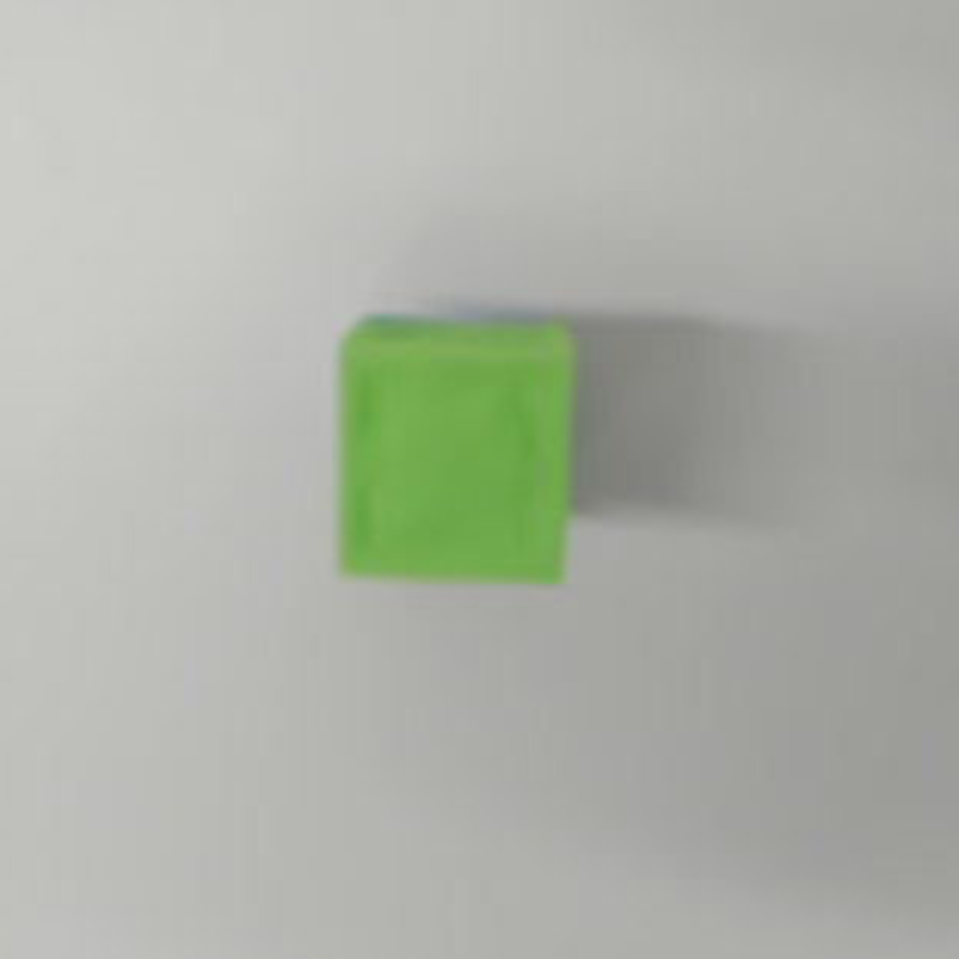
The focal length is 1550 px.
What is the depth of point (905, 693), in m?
0.48
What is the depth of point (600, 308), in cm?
45.3
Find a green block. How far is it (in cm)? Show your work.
Position in the image: (453, 410)
Opposite edges: (343, 448), (570, 454)
Span in the image = √((570 − 343)² + (454 − 448)²) = 227 px
Physical span ≈ 5.2 cm
Depth = focal length × physical span ÷ span in the image = 1550 × 5.2 ÷ 227 = 35.5 cm
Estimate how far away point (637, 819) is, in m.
0.50
